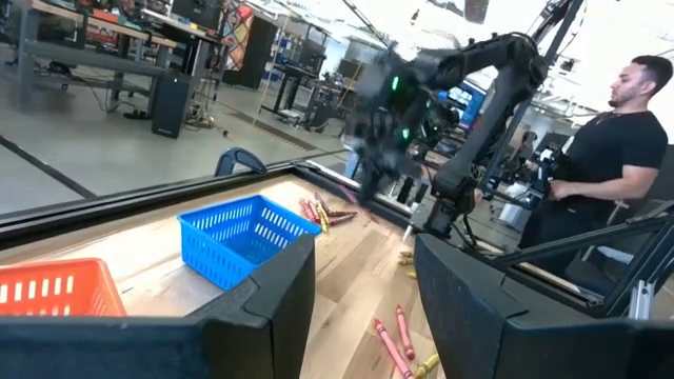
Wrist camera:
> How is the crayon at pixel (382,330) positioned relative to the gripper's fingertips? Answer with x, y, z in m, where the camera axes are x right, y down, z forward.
[0.041, 0.142, 0.288]
